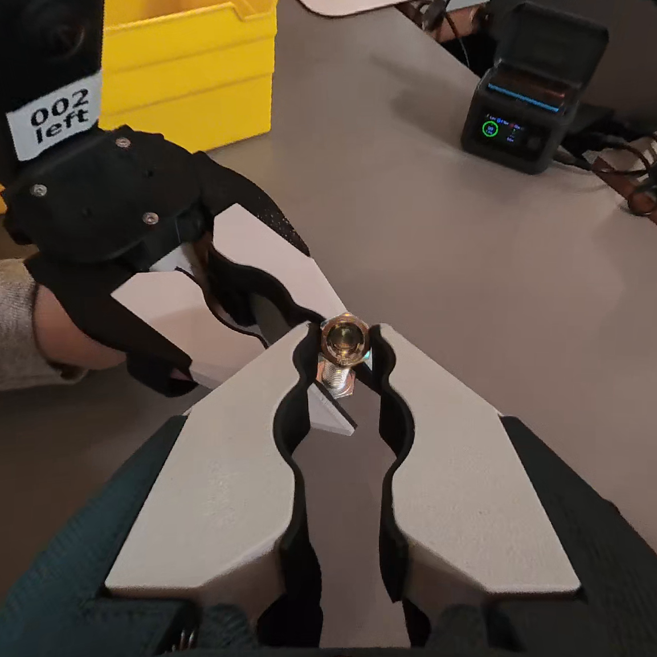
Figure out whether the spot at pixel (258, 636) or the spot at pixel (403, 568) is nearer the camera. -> the spot at pixel (403, 568)
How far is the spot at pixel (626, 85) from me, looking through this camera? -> 43.9 cm
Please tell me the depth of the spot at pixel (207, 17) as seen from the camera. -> 30.7 cm
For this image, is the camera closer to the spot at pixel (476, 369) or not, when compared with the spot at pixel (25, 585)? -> no
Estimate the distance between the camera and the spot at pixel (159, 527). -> 7.1 cm
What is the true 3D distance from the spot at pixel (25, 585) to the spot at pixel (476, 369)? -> 25.9 cm
